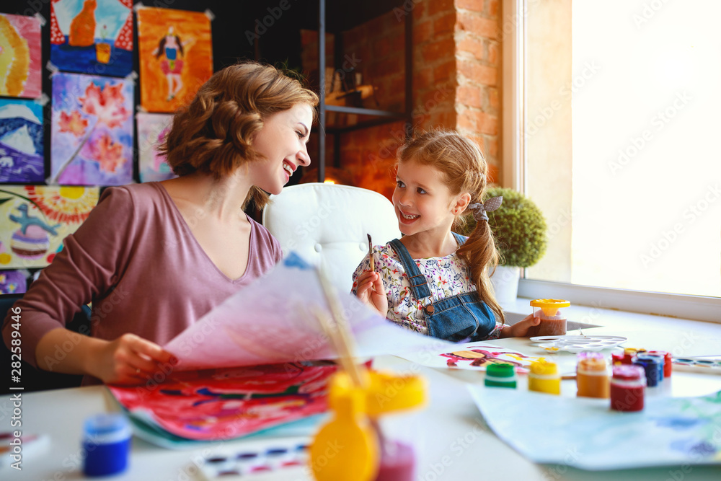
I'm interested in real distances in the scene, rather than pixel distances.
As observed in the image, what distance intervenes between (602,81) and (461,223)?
2.73 ft

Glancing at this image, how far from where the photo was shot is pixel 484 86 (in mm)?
2424

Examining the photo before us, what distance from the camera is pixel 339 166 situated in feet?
9.42

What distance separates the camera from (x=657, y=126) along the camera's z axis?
72.8 inches

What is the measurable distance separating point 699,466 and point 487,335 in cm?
97

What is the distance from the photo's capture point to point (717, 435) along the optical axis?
1.57 feet

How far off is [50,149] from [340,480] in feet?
7.74

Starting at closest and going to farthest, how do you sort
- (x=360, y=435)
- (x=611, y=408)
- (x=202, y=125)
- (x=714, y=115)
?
(x=360, y=435) → (x=611, y=408) → (x=202, y=125) → (x=714, y=115)

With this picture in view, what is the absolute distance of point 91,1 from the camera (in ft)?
7.42

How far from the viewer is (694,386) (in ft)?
2.31

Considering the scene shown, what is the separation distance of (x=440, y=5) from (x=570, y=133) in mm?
835

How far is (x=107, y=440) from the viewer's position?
1.34 ft

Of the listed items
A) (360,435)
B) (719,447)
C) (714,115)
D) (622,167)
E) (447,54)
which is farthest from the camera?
(447,54)

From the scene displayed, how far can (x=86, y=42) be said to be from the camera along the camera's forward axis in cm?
226

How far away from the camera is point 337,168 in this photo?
271 centimetres

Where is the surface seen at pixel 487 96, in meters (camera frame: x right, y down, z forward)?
(0.59, -0.67, 2.43)

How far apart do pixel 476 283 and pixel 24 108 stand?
1.97m

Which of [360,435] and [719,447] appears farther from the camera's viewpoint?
[719,447]

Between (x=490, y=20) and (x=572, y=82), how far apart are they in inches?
20.1

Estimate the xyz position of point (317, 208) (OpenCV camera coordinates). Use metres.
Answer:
(-0.14, -0.10, 1.67)

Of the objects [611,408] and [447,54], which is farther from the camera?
[447,54]

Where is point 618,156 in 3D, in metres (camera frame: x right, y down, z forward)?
(1.00, -0.33, 2.00)

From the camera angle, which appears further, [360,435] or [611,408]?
[611,408]
